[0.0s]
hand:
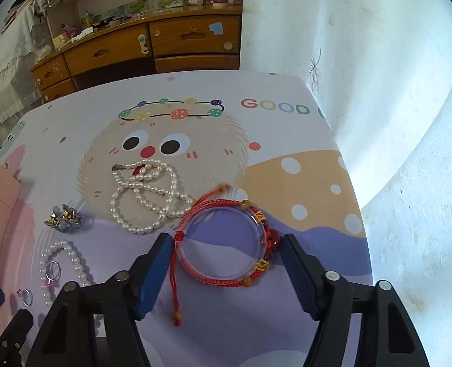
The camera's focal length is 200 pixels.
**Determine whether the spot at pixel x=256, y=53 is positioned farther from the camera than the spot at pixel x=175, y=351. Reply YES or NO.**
YES.

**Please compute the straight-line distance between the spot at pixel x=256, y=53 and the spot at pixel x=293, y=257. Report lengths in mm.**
369

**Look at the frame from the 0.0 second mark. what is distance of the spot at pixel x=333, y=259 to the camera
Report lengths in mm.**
116

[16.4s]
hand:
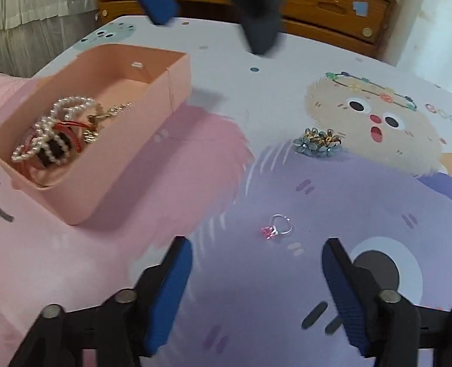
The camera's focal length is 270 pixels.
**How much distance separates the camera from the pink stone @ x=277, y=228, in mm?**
184

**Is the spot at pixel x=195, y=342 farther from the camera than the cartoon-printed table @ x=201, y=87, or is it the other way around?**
cartoon-printed table @ x=201, y=87

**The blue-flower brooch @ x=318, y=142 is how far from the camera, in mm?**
215

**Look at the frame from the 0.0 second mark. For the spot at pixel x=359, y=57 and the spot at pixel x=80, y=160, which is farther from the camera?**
spot at pixel x=80, y=160

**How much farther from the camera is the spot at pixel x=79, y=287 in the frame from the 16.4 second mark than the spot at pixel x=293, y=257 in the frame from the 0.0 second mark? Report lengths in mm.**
62

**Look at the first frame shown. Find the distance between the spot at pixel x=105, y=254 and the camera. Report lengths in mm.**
118

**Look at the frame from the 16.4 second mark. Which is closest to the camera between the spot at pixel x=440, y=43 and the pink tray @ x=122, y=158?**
pink tray @ x=122, y=158

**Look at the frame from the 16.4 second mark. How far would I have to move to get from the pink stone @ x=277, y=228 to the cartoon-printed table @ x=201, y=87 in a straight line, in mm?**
181

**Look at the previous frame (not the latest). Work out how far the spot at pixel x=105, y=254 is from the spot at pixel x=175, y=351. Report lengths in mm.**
85

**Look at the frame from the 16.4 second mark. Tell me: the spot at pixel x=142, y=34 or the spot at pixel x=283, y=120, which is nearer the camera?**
spot at pixel x=283, y=120

